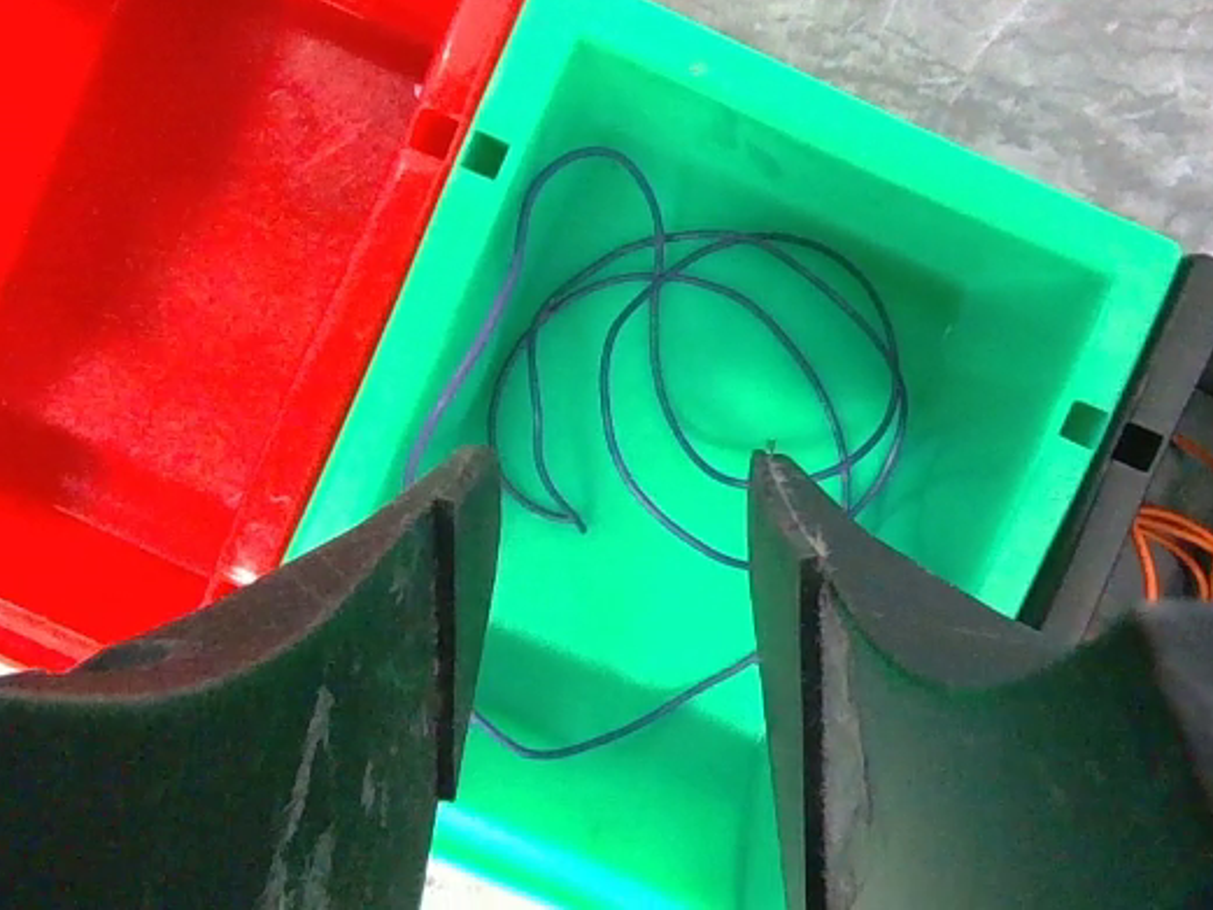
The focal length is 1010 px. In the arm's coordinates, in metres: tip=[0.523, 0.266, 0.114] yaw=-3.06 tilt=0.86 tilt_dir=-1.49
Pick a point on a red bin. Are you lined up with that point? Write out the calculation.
Red bin: pixel (117, 43)
Going straight down, the gripper lands at: (639, 418)
Offset right in the image: about -0.128 m
Offset up in the image: about 0.092 m
Image right, in the arm's axes = (cos(yaw), sin(yaw)) = (cos(-3.06), sin(-3.06)) = (-0.997, -0.082)
Image up, in the arm's axes = (-sin(yaw), cos(yaw)) = (0.082, -0.997)
Move = offset right * image right + offset up * image up = -0.128 * (-0.997, -0.082) + 0.092 * (0.082, -0.997) = (0.135, -0.081) m
Target = tip + move = (0.523, 0.266) + (0.135, -0.081) = (0.658, 0.185) m
Distance to move = sqrt(0.135^2 + (-0.081)^2) = 0.157 m
Lined up (within 0.02 m)? 0.157 >= 0.02, so no
